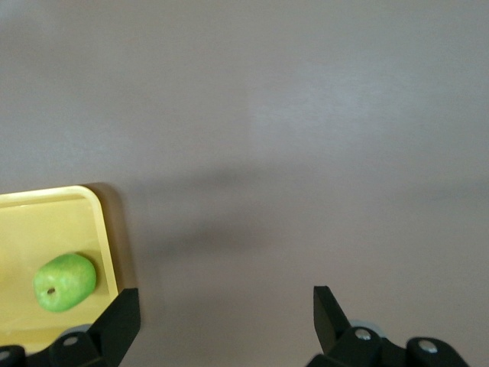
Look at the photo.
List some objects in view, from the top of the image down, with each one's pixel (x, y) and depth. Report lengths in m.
yellow tray: [37, 227]; 0.477 m
green apple: [63, 283]; 0.414 m

